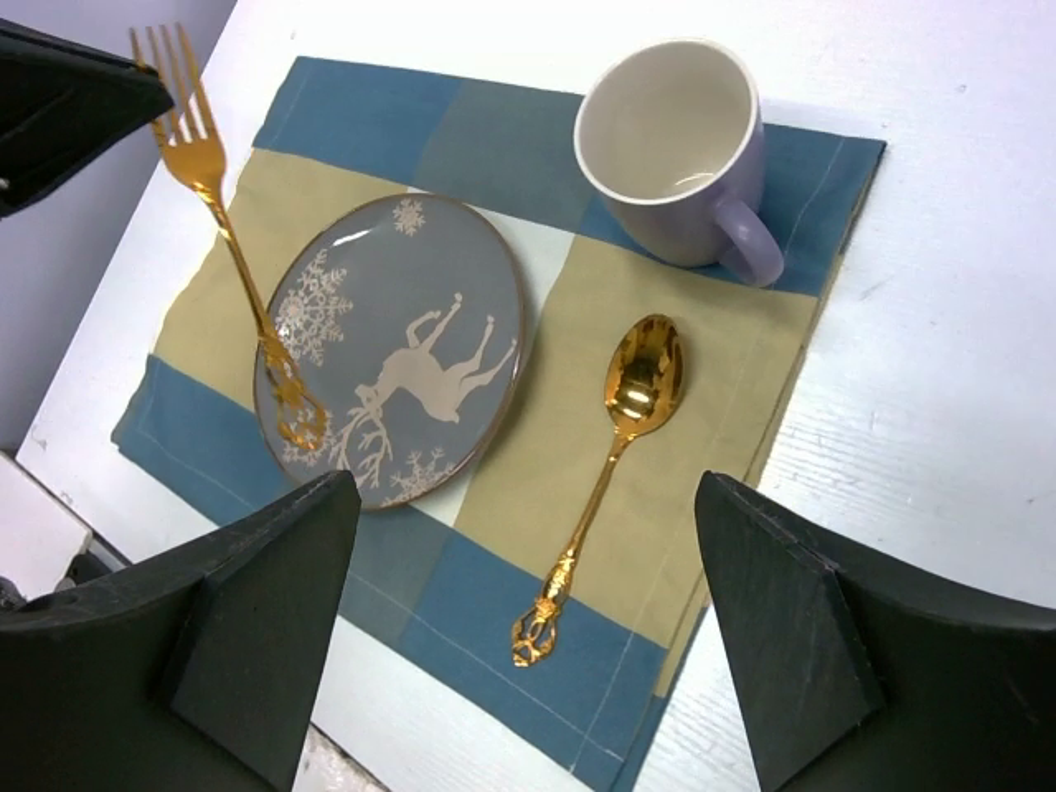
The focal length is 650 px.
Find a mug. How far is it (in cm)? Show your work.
Pixel: (669, 124)
Edges: (654, 45), (688, 267)
Apparent size = sqrt((688 - 654)^2 + (267 - 45)^2) = 225 px
Actual size: about 10.8 cm
Depth = focal length * actual size / apparent size = 650 * 10.8 / 225 = 31.2 cm
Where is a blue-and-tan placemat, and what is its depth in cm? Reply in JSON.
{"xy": [446, 570], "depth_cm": 38.6}
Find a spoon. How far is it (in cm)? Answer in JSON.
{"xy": [644, 380], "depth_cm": 34.0}
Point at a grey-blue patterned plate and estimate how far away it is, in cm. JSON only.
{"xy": [398, 312], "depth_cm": 43.8}
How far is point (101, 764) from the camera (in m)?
0.066
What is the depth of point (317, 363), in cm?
45.4
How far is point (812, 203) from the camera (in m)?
0.342
